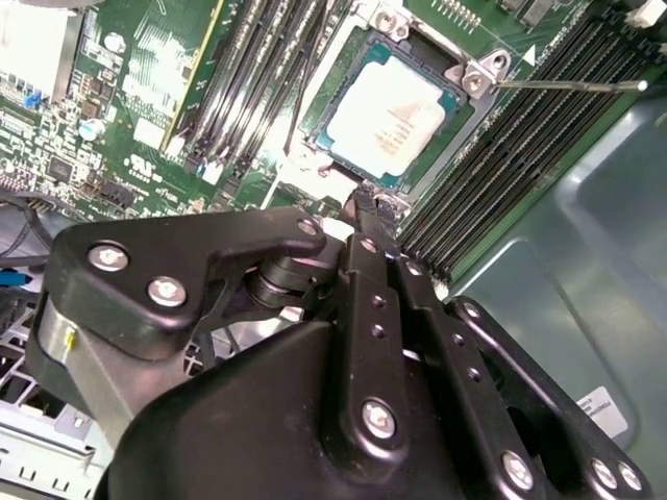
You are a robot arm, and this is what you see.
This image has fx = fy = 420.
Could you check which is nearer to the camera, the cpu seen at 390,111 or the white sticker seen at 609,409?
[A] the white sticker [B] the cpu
A
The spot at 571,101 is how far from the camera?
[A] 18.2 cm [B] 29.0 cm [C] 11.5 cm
A
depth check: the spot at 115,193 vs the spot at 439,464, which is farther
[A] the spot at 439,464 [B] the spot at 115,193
B
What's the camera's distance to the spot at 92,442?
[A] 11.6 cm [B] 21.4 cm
B
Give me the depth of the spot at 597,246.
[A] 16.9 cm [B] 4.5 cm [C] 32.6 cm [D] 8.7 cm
A
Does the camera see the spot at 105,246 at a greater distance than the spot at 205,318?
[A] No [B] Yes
A
